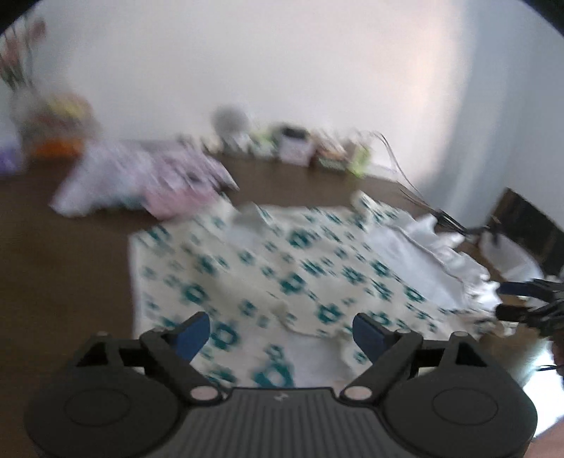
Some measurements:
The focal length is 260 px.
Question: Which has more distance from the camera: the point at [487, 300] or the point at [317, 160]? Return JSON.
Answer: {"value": "point at [317, 160]"}

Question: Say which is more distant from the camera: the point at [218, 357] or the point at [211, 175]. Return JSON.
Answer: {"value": "point at [211, 175]"}

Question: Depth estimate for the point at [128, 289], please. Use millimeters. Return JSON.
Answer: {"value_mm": 234}

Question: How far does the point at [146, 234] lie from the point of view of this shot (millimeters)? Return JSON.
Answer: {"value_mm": 280}

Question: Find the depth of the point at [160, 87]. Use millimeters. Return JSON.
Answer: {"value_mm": 555}

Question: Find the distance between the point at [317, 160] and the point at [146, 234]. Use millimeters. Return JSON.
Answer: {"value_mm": 542}

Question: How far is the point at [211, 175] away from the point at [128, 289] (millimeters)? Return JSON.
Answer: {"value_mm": 256}

